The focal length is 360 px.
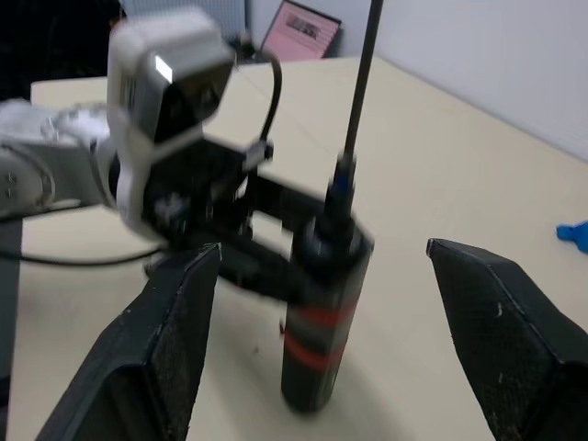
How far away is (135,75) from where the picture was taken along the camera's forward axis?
0.440 ft

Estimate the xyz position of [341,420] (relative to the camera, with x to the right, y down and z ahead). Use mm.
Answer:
(34, 132, 237)

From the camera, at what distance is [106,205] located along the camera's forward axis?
0.767 feet

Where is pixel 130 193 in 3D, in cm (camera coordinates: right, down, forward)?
(-7.5, -1.3, 17.1)

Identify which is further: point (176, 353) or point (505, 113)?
point (505, 113)

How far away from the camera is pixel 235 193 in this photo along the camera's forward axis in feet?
0.63

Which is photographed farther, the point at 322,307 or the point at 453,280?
the point at 322,307

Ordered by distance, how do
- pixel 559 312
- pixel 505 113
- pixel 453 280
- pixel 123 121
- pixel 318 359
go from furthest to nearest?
pixel 505 113, pixel 318 359, pixel 123 121, pixel 453 280, pixel 559 312

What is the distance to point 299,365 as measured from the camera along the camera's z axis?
0.21 meters

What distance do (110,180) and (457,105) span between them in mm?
679

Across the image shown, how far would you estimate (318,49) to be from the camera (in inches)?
37.05

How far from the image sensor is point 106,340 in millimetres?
61

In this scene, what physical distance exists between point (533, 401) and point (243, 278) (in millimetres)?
114

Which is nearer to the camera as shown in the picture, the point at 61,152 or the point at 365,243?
the point at 365,243

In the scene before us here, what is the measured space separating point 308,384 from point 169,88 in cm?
17.7

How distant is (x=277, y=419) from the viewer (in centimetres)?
23.6

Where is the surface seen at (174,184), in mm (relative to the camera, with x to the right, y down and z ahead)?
(-52, -16, 163)

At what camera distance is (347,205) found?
0.14 m

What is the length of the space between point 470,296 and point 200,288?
6.1 centimetres

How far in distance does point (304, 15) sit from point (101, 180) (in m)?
0.92

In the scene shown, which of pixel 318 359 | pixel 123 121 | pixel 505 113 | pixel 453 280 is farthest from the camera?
pixel 505 113

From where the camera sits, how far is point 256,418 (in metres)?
0.23

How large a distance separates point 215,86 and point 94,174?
0.11 metres
